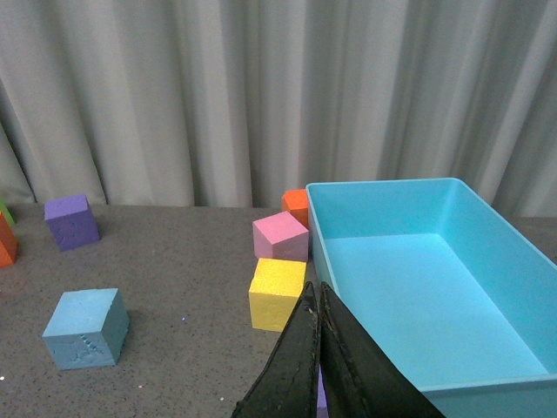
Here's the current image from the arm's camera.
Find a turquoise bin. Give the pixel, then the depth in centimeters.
column 487, row 396, 26.2 cm

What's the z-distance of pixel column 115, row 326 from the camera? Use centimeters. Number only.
37.9

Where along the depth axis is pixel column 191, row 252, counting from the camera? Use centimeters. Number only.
54.3

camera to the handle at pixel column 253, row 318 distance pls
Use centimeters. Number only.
Not in view.

